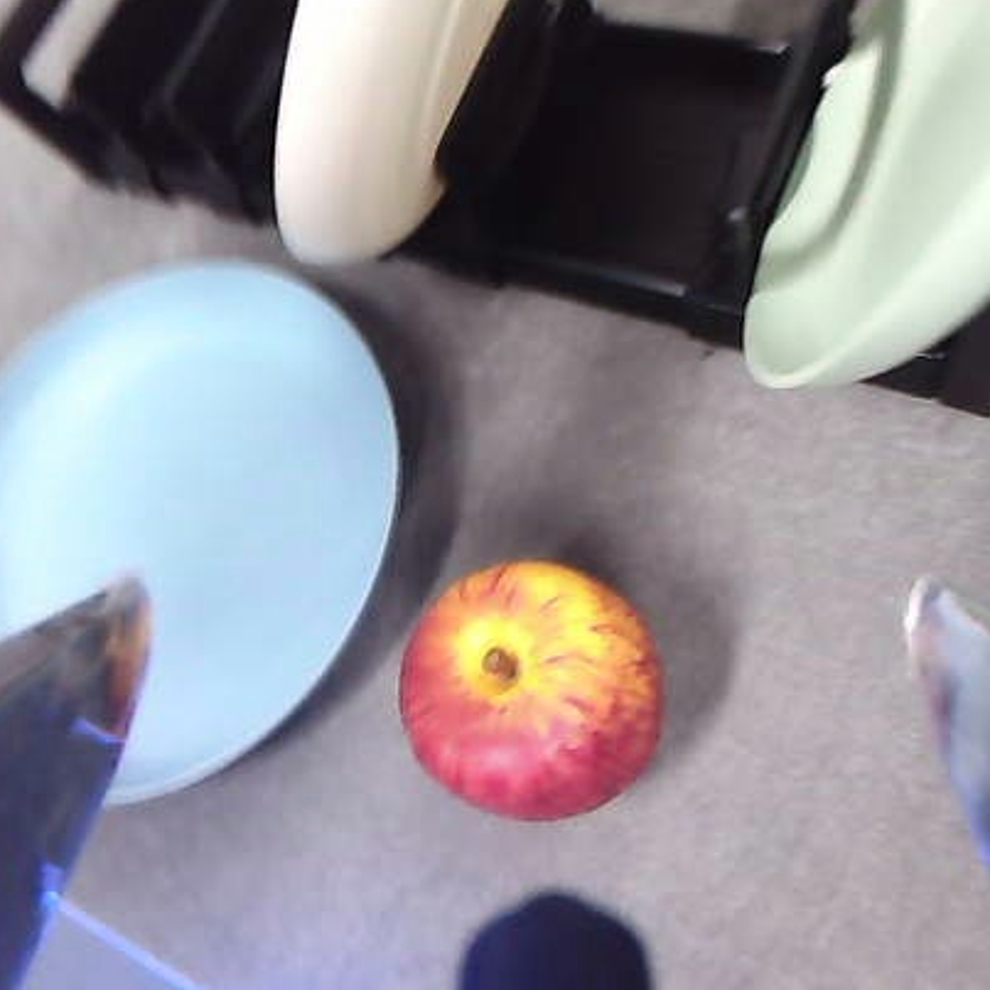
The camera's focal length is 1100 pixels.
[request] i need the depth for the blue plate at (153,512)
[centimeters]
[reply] 42.5 centimeters
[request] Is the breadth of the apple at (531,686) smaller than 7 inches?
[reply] Yes
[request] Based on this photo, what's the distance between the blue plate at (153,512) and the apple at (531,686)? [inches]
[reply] 7.8 inches
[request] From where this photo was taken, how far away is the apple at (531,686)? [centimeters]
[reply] 29.4 centimeters
